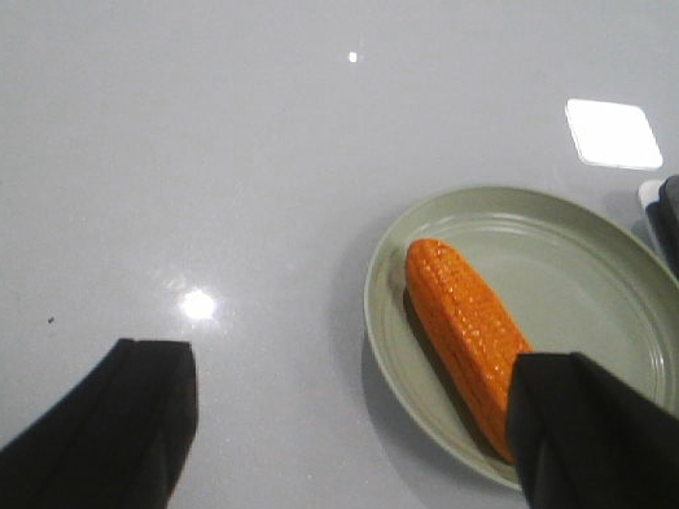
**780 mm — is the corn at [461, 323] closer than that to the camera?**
yes

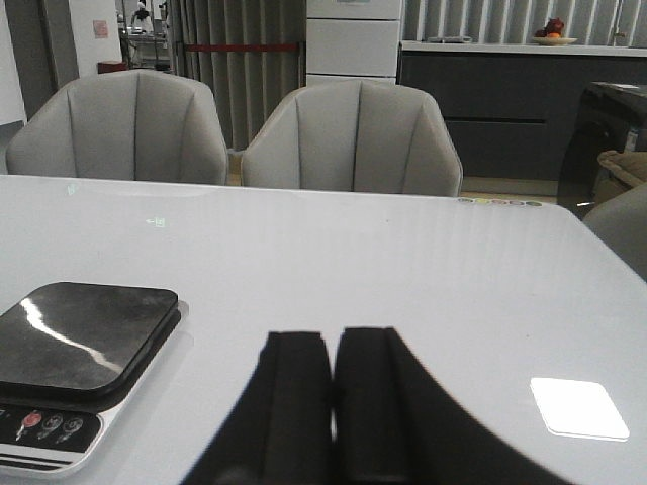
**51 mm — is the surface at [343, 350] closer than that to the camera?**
no

